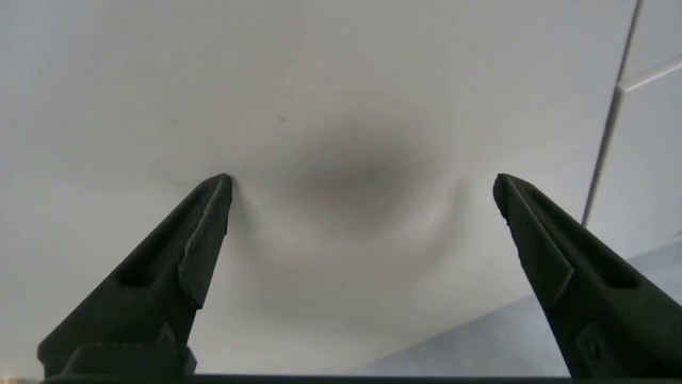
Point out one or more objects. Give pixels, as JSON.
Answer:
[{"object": "white cabinet door", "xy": [353, 117]}]

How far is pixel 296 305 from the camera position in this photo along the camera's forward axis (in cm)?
27.2

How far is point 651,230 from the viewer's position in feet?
0.97

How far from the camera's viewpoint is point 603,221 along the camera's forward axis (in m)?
0.26
